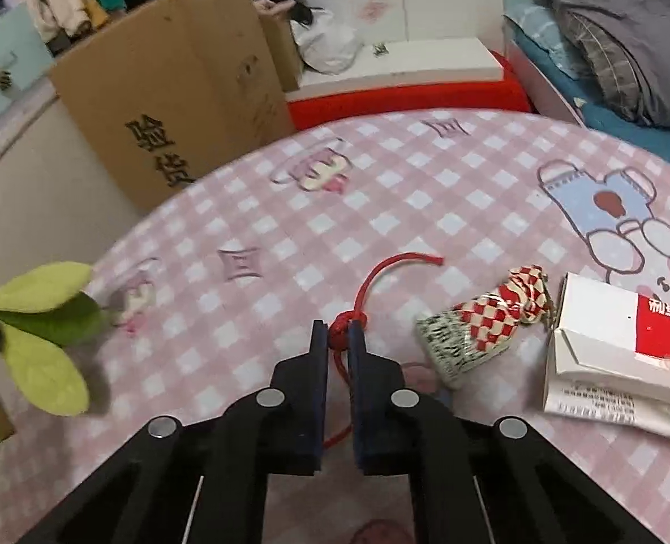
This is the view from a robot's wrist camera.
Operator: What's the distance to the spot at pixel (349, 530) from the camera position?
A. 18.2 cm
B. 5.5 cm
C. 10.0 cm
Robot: C. 10.0 cm
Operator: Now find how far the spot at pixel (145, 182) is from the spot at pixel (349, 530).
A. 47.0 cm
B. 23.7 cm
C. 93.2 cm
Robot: C. 93.2 cm
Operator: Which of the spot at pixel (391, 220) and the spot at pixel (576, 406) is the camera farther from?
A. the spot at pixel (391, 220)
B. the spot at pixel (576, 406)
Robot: A. the spot at pixel (391, 220)
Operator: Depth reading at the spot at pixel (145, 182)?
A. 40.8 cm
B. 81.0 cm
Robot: B. 81.0 cm
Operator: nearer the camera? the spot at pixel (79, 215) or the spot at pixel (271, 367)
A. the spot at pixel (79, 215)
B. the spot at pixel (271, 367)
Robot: B. the spot at pixel (271, 367)
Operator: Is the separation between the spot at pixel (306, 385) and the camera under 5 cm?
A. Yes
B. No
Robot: B. No
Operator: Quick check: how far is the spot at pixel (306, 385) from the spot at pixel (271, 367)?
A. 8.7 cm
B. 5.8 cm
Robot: B. 5.8 cm
